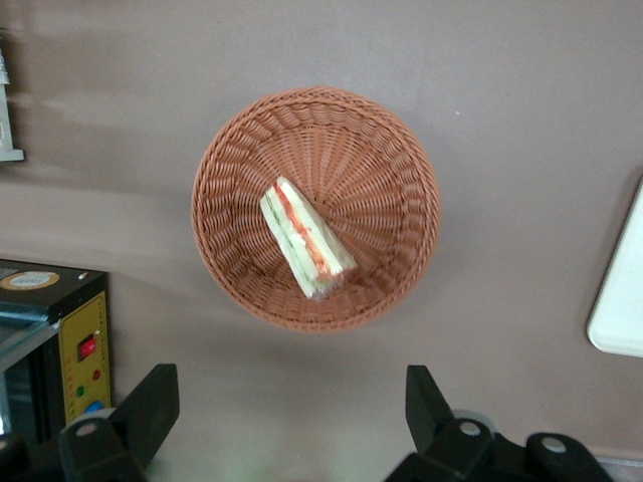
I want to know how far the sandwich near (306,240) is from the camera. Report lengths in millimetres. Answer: 422 mm.
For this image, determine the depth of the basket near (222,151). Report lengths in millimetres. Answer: 446 mm.
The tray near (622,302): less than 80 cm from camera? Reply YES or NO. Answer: YES.
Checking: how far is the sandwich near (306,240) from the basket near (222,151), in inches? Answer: 5.7 in.
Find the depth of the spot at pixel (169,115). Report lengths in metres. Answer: 0.482 m.
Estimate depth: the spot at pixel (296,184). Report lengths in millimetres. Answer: 484 mm.
